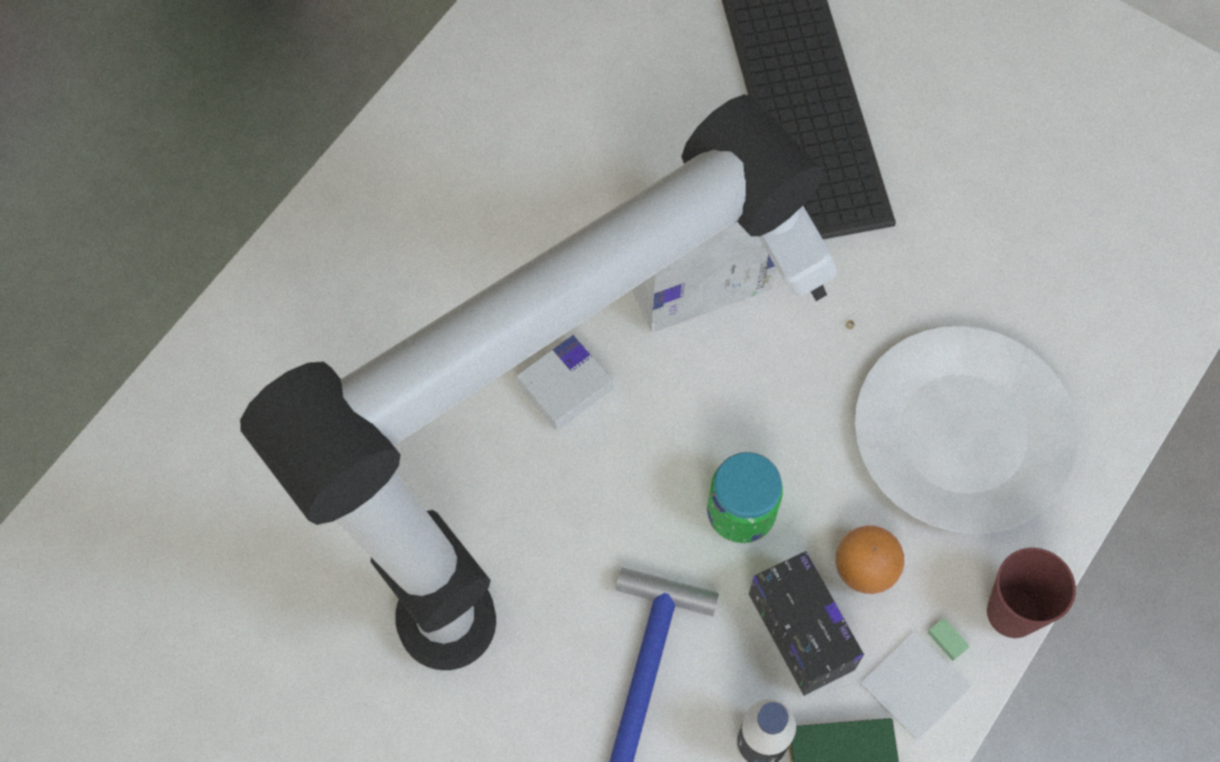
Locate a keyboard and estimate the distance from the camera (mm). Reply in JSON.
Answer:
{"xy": [813, 106], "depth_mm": 2085}

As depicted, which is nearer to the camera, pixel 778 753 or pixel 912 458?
pixel 778 753

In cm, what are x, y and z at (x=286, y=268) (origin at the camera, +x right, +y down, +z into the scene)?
(-38.5, -13.4, 201.4)

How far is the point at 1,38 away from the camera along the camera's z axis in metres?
3.007

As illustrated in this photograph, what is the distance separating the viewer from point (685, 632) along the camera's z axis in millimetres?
1844

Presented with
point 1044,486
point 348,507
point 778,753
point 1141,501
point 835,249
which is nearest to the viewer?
point 348,507

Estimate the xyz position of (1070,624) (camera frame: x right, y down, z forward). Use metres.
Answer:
(0.708, 0.374, 2.602)

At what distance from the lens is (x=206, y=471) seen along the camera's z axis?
1.914 metres

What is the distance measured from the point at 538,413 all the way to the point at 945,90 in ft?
2.176

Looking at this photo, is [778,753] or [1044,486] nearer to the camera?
[778,753]

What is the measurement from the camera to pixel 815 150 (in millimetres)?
2060

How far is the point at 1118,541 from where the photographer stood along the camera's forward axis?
8.707ft

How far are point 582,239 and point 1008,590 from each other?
30.50 inches

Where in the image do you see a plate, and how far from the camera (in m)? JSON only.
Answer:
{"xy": [966, 430], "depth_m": 1.933}

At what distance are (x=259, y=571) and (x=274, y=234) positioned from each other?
1.372 feet

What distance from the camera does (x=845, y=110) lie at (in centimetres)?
208.3

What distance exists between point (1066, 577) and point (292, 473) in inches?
35.78

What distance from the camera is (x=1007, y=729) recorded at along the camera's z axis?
253.9 cm

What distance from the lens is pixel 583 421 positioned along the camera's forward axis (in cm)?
194.0
